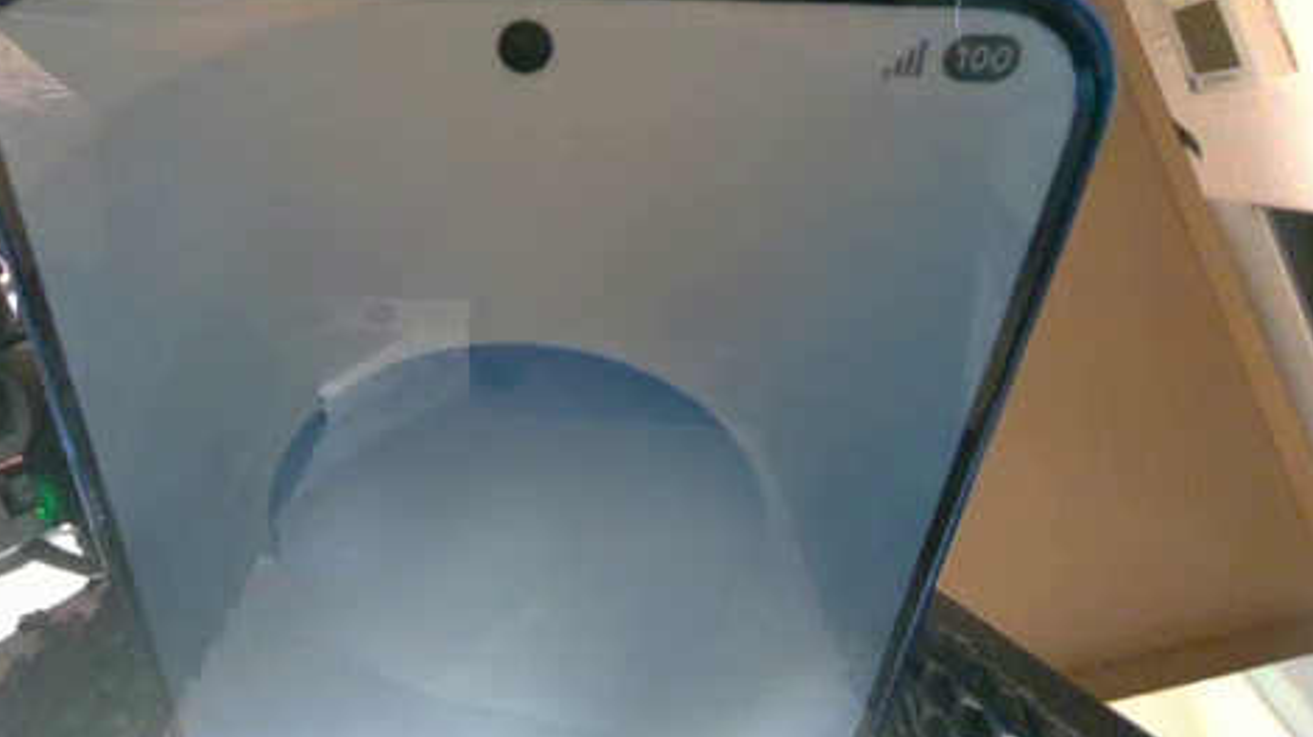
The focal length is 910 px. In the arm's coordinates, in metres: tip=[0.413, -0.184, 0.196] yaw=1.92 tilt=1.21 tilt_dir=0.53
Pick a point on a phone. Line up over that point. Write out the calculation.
Phone: at (532, 238)
Where the gripper would land: (529, 629)
Offset right in the image ≈ 0.017 m
Offset up in the image ≈ 0.024 m
Image right, in the arm's axes = (cos(yaw), sin(yaw)) = (cos(1.92), sin(1.92)) = (-0.342, 0.940)
Image up, in the arm's axes = (-sin(yaw), cos(yaw)) = (-0.940, -0.342)
Move = offset right · image right + offset up · image up = 0.017 · (-0.342, 0.940) + 0.024 · (-0.940, -0.342) = (-0.028, 0.008) m
Goal = tip + move = (0.413, -0.184) + (-0.028, 0.008) = (0.385, -0.176) m
Length of the move = √((-0.028)² + 0.008²) = 0.029 m
Lined up already (within 0.02 m)? 0.029 ≥ 0.02, so no
